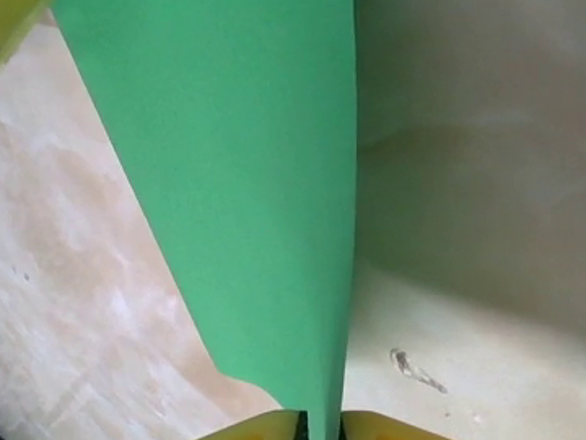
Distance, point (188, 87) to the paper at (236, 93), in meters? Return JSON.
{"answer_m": 0.013}
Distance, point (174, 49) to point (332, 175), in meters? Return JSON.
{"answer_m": 0.039}
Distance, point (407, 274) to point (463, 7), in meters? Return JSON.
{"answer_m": 0.048}
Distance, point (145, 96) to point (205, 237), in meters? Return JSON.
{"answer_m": 0.033}
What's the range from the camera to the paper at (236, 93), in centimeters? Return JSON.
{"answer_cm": 11.4}
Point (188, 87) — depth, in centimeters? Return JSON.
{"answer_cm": 12.2}
